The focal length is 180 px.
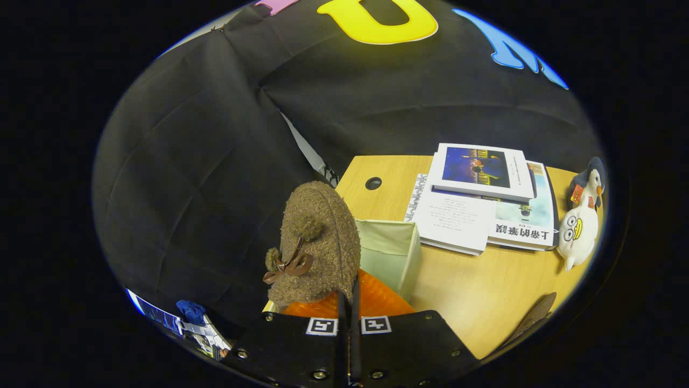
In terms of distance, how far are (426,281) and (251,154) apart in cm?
82.1

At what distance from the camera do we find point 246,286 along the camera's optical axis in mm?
690

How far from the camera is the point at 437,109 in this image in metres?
0.436

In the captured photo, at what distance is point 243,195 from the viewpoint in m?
0.679

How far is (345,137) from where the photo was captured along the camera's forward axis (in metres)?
0.717

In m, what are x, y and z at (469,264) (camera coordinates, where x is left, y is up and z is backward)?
(-0.255, -0.156, -0.295)

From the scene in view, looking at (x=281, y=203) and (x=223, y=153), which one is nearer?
(x=223, y=153)

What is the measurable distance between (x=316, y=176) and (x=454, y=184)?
2.490ft

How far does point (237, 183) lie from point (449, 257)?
807 millimetres

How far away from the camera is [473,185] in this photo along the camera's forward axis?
30.4cm

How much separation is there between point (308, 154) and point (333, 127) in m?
0.260

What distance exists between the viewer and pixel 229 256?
635 mm

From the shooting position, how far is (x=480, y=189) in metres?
0.291

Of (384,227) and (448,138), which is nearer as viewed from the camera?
(384,227)

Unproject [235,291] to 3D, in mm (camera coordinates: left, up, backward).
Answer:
(585, -527, -638)

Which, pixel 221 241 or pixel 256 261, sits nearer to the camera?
pixel 221 241

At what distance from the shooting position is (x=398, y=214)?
0.463m

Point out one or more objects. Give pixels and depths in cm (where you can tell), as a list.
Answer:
- wooden table [485, 296]
- plush penguin [581, 224]
- pale green storage box [395, 253]: 37.8 cm
- brown fuzzy shoe [317, 242]: 12.2 cm
